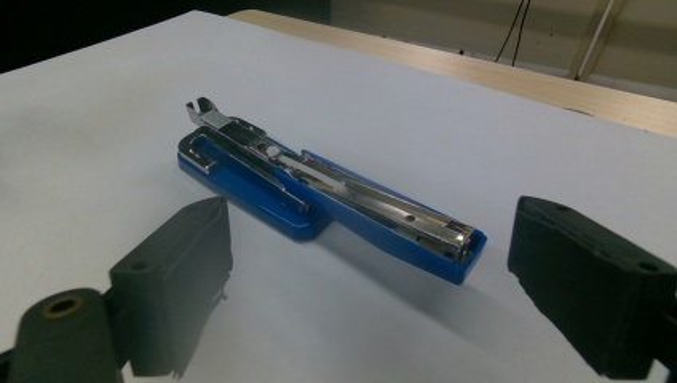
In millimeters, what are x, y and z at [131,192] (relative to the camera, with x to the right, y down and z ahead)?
(-142, 1, 238)

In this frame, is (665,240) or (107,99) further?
(107,99)

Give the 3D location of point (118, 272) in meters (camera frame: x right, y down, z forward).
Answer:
(-0.040, 0.015, 0.062)

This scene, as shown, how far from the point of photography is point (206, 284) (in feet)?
0.262

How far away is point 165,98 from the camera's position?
0.336m

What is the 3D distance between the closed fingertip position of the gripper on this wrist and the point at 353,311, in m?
0.073

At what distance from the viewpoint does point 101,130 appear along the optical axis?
0.301m

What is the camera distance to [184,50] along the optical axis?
16.74 inches

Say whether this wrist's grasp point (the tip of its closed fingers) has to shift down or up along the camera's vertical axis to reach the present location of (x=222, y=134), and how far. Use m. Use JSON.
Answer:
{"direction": "up", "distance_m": 0.043}

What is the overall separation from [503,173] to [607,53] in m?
1.261

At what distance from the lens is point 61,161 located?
27.0 cm

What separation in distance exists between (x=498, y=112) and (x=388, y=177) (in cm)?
12.0

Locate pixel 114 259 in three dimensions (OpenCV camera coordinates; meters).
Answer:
(-0.128, 0.039, 0.197)

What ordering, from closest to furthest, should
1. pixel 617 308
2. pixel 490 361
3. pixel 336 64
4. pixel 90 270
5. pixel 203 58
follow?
1. pixel 617 308
2. pixel 490 361
3. pixel 90 270
4. pixel 336 64
5. pixel 203 58

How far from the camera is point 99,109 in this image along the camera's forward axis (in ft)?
1.079

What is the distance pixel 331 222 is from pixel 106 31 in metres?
0.816

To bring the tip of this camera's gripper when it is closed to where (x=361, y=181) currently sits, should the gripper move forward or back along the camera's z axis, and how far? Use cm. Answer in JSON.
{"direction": "forward", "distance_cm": 6.8}

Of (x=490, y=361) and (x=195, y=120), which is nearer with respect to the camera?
(x=490, y=361)

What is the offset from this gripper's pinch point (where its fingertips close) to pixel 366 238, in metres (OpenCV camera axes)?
(0.005, 0.017, 0.058)

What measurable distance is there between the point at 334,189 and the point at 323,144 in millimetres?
93

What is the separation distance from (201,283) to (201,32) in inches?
18.94

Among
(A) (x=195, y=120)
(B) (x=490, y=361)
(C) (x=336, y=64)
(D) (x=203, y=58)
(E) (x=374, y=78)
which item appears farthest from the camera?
(D) (x=203, y=58)

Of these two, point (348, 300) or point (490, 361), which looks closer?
point (490, 361)

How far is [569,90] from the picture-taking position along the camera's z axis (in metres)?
0.340

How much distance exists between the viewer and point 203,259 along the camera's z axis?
0.079 m

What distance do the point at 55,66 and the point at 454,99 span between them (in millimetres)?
462

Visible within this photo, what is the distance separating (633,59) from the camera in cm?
109.6
